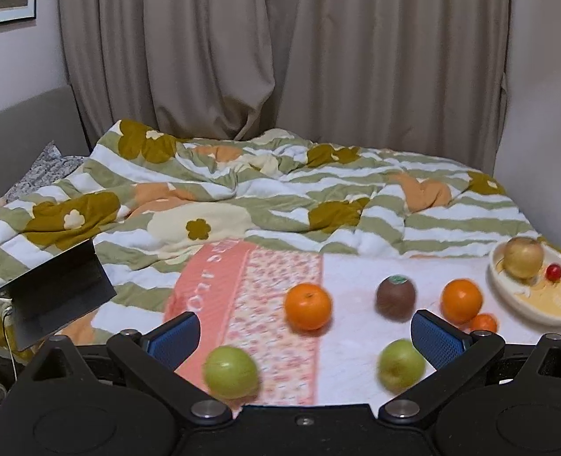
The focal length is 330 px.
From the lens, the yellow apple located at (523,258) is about 15.7 in away.
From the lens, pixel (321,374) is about 12.9 in away.
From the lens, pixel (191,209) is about 35.4 in away.
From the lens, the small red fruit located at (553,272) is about 16.0 in away.
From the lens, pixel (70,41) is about 47.1 in away.
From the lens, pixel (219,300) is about 16.6 in away.
